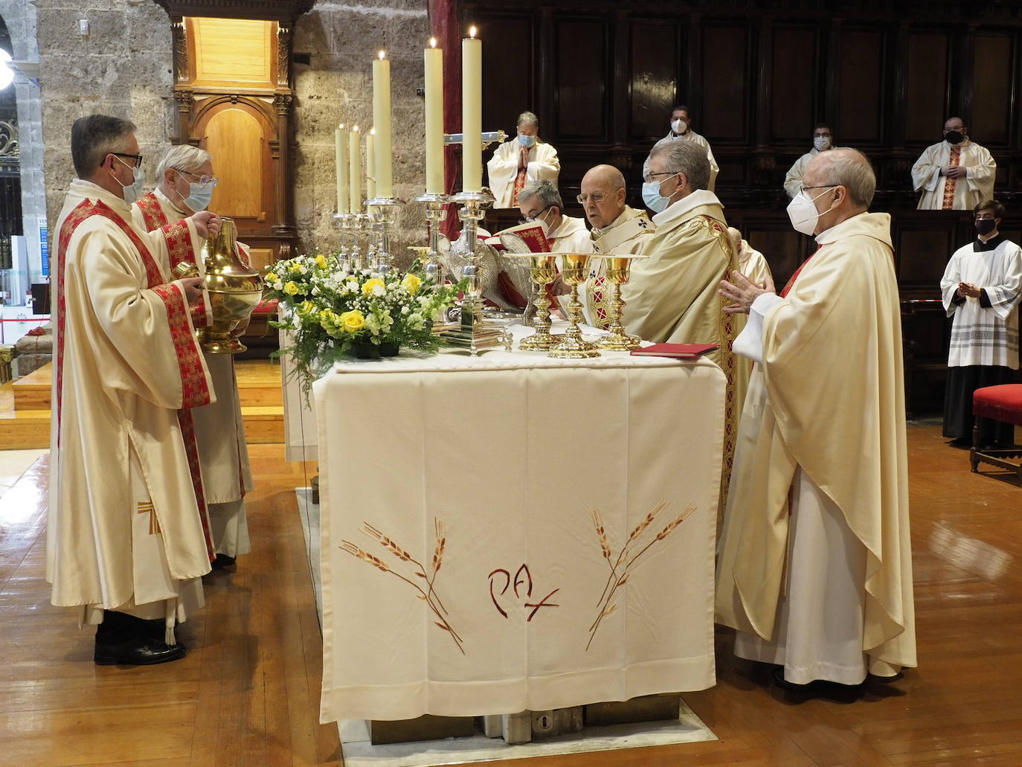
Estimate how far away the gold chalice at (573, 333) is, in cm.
274.0
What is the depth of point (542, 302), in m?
2.81
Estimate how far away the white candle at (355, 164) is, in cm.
440.6
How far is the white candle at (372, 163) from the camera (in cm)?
450.8
